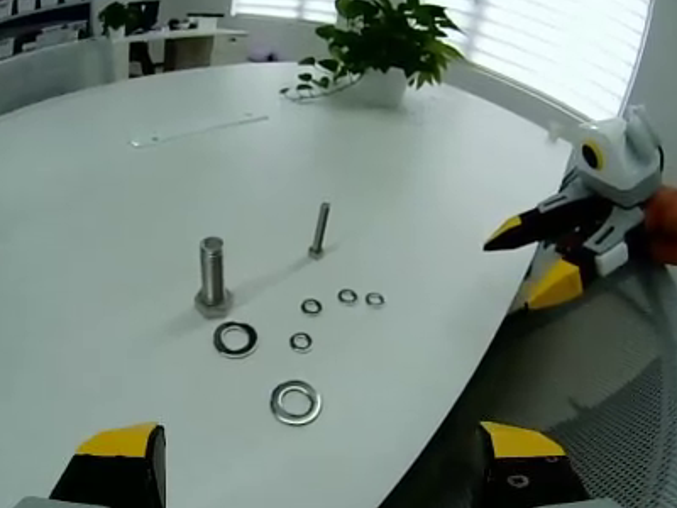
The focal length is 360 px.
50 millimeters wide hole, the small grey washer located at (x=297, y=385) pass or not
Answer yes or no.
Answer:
Yes
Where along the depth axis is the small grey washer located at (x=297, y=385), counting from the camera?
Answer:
Around 26.0 centimeters.
